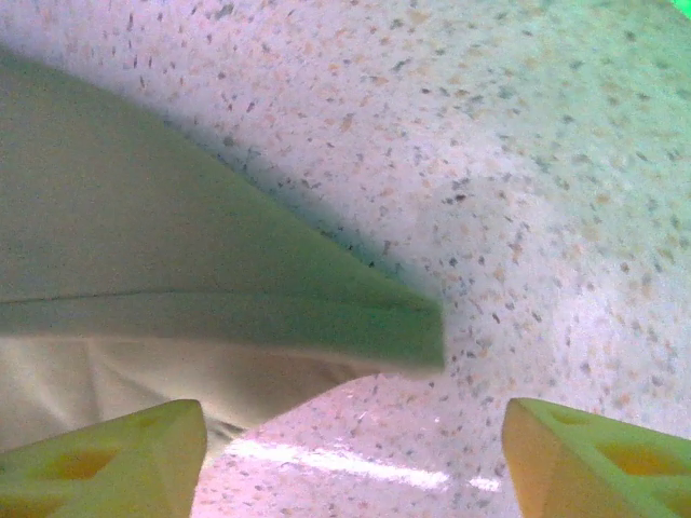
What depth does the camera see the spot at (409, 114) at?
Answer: 0.133 m
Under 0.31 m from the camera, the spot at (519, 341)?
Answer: yes
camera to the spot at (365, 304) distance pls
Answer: 0.139 m
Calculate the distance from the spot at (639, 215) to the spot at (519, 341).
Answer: 0.050 m
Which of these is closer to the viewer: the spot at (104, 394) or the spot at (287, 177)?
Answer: the spot at (287, 177)
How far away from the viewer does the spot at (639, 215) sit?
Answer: 0.121 m
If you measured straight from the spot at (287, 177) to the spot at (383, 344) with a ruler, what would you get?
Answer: 0.065 m
